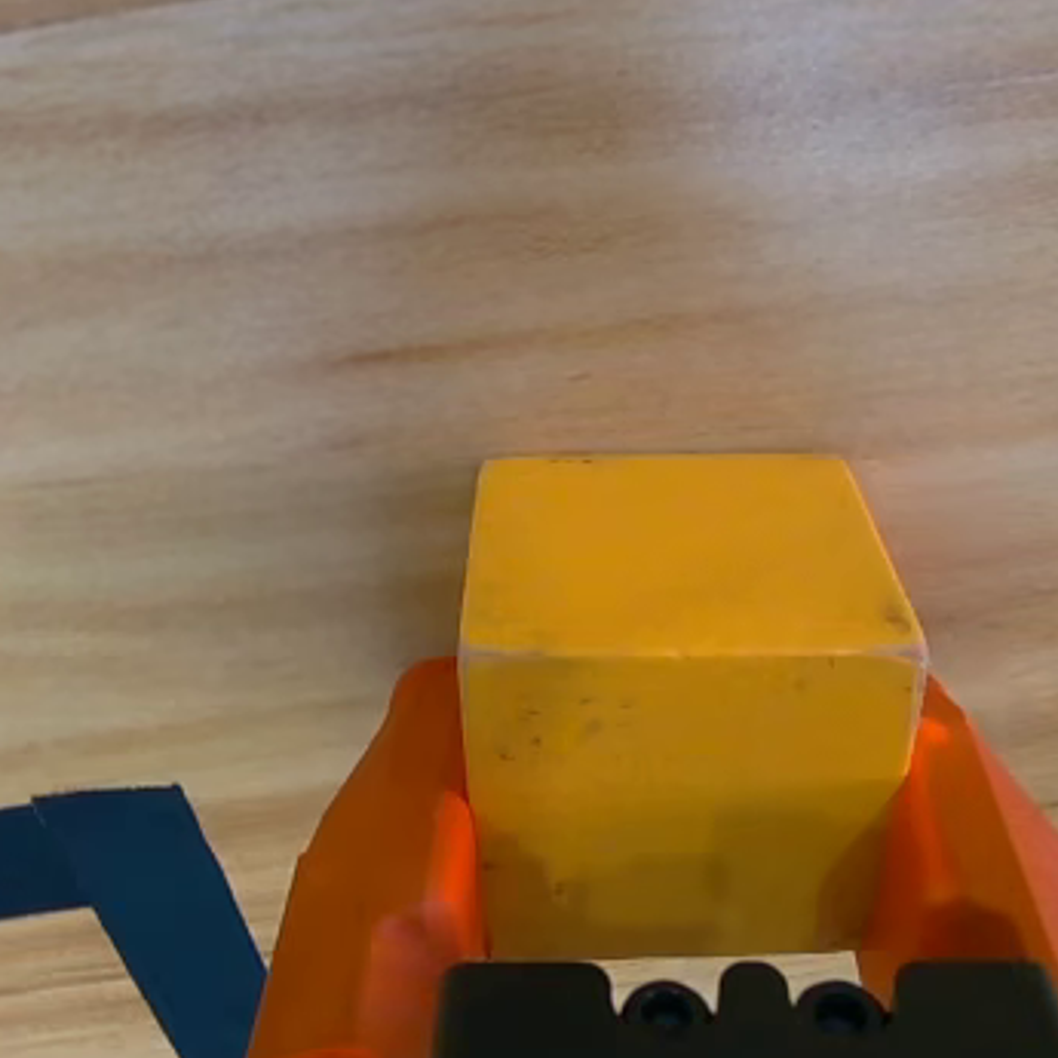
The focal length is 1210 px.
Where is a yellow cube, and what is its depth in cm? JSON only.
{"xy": [688, 624], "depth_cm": 10.9}
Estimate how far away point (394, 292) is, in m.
0.121
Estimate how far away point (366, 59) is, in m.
0.108
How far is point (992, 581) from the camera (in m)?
0.145
